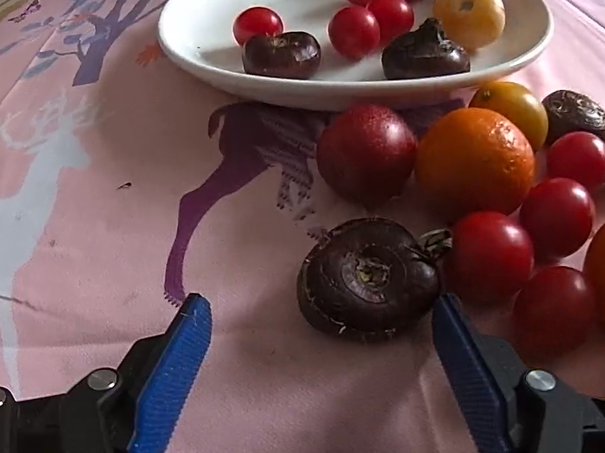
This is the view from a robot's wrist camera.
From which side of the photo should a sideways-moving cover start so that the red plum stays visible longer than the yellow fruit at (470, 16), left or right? right
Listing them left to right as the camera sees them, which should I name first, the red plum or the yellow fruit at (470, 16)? the red plum
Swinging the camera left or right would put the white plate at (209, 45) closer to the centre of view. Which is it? left
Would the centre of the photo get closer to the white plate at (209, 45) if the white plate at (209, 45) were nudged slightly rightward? yes
